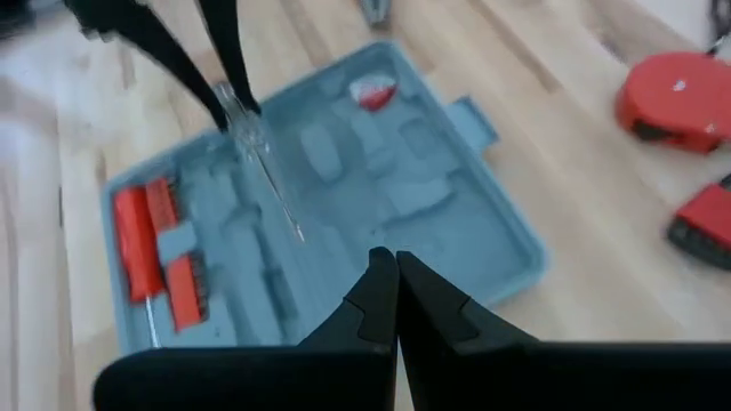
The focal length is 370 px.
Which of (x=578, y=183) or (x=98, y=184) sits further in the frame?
(x=98, y=184)

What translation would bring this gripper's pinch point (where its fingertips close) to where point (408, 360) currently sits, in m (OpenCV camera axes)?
(0.000, 0.018, -0.021)

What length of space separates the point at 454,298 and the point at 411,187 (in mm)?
174

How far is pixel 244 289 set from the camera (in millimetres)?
235

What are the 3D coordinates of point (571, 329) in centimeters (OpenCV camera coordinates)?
(11.6, 6.9, 20.4)

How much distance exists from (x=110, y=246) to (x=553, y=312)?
296mm

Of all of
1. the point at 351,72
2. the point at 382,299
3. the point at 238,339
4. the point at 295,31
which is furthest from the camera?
the point at 295,31

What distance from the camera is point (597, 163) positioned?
0.778ft

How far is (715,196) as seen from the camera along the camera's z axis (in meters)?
0.21

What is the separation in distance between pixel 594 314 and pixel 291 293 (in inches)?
6.94

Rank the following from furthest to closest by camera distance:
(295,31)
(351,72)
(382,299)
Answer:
(295,31), (351,72), (382,299)

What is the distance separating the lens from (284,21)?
1.140 feet

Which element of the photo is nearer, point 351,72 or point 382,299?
point 382,299

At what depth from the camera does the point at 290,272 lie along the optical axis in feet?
0.79

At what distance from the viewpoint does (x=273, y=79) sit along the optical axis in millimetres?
322

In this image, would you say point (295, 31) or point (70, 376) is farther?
point (295, 31)

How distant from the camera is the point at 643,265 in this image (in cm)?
20.9

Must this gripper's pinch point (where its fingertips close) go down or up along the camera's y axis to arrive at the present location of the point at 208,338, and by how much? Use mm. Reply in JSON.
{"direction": "down", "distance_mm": 64}

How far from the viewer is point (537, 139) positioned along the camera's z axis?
0.25m

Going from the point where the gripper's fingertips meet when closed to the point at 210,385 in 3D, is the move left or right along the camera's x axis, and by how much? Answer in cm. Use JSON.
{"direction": "left", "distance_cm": 2.5}

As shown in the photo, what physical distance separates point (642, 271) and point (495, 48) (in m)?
0.19

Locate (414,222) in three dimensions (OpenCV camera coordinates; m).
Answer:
(0.033, 0.010, 0.237)

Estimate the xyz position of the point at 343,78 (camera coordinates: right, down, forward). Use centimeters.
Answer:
(-1.5, -9.8, 28.3)

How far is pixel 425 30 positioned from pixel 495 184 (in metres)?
0.16

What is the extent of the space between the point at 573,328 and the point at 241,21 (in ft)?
1.24

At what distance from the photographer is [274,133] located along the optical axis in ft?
0.93

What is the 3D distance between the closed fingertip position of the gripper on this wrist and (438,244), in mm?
124
